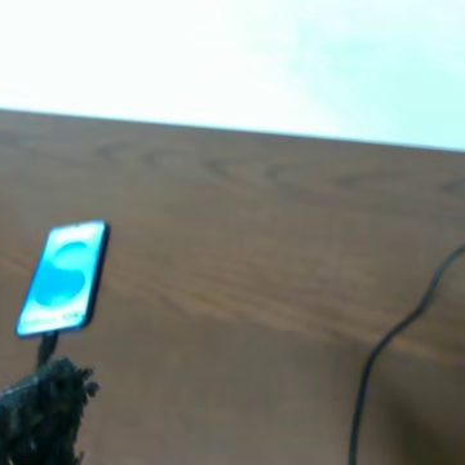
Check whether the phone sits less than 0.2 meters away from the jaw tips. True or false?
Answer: false
